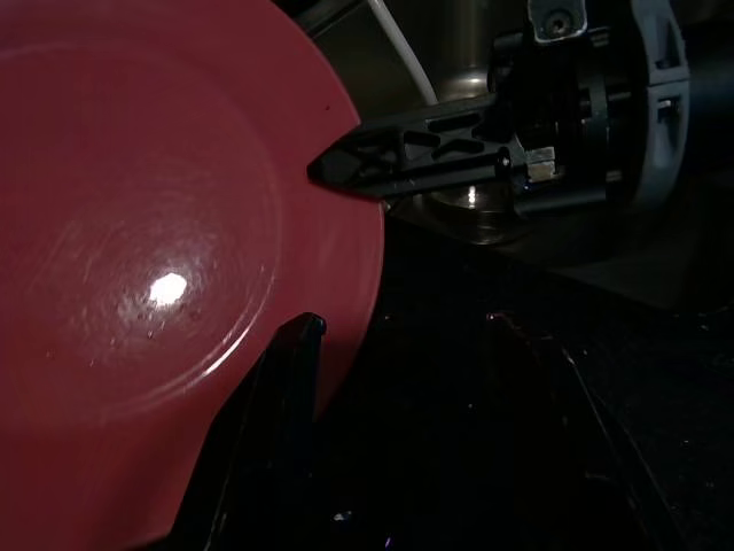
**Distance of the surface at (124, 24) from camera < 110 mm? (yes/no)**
no

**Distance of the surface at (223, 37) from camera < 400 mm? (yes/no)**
yes

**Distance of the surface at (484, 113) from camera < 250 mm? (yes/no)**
yes

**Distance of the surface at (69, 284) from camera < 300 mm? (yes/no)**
yes

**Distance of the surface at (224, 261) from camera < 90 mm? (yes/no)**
no

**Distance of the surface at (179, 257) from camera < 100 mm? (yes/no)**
no

